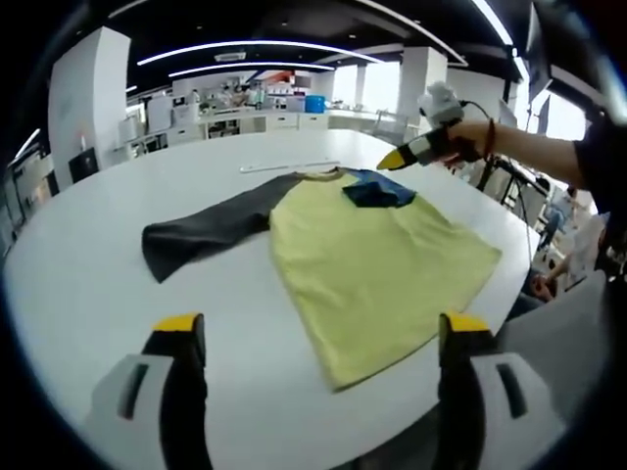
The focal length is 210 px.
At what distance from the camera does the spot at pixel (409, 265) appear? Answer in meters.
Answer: The camera is 0.262 meters from the spot at pixel (409, 265).
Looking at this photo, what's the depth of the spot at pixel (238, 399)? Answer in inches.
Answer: 4.6 inches, roughly.
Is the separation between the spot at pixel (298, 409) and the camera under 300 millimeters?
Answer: Yes.
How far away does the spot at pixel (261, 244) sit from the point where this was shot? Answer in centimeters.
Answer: About 28.1 centimeters from the camera.
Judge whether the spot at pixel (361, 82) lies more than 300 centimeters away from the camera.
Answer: Yes.
